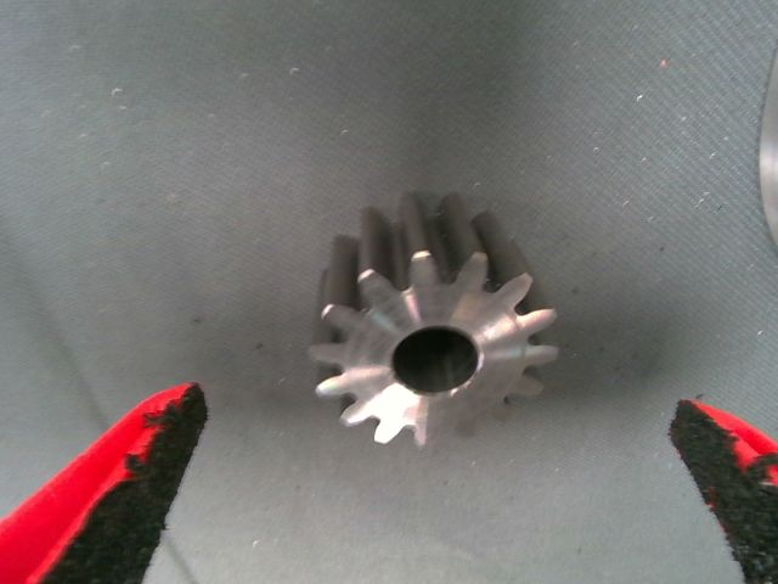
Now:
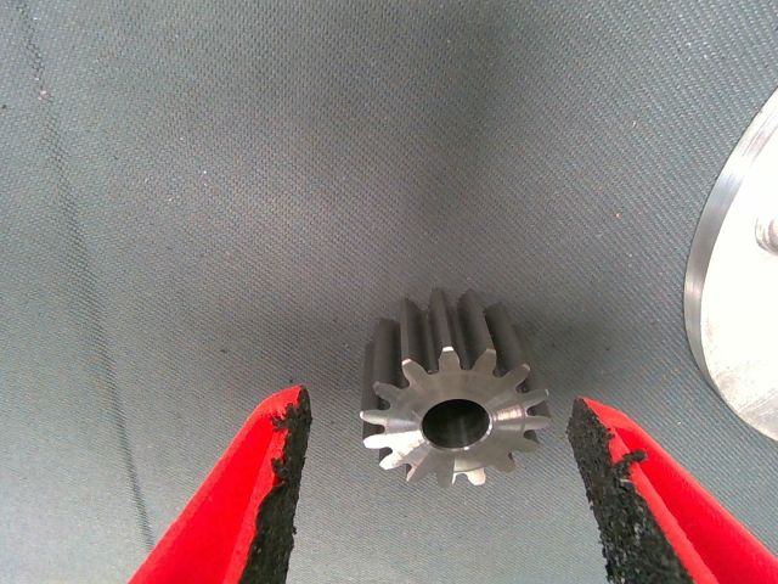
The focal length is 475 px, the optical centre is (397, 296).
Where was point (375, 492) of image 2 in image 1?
[405, 461]
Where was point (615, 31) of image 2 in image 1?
out of view
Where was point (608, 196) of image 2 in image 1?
[648, 38]
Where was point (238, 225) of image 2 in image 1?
[177, 157]
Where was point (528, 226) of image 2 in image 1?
[545, 99]
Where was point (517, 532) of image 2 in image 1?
[576, 484]
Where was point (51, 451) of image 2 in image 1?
[37, 464]
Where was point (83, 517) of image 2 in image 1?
hidden
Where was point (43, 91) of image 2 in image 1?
out of view
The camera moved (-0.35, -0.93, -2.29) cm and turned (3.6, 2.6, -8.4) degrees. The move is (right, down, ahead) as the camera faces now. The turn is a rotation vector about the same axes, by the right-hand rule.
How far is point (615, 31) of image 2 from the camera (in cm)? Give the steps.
In image 1: out of view, so can't triangulate
Depth by eye ≈ 8.9 cm
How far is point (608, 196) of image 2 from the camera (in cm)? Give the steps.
In image 1: (648, 38)
Lens distortion: small
Without the rotation = (648, 38) rotated by (-3.6, -2.6, 8.4) degrees = (645, 116)
Shift in y = 116 − 196 = -80 px
Pixels from centre = 116 − 296 = -180 px
Depth = (focal length × move down − pixels from centre × move ahead) / shift = (475 × (-0.93) − (-180) × (-2.29)) / (-80) = (-441.75 − 412.2) / (-80) = -853.95 / (-80) = 10.7 cm
